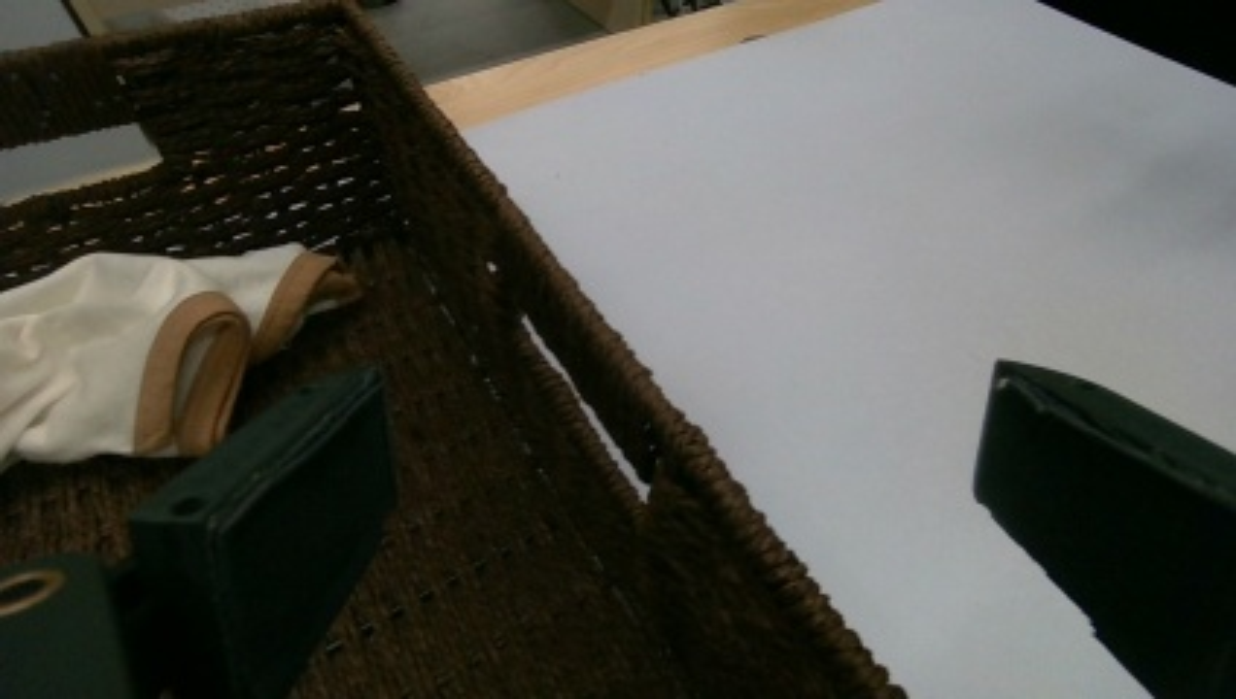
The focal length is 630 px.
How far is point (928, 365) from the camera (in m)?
0.293
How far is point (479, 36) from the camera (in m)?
1.699
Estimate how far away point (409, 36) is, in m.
1.689
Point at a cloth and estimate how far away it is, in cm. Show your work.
Pixel: (103, 362)
Edges: (170, 260), (185, 454)
Size in pixels = √((185 - 170)² + (454 - 260)²) = 195 px
Actual size ≈ 7.3 cm
Depth = focal length × actual size / size in pixels = 630 × 7.3 / 195 = 23.6 cm
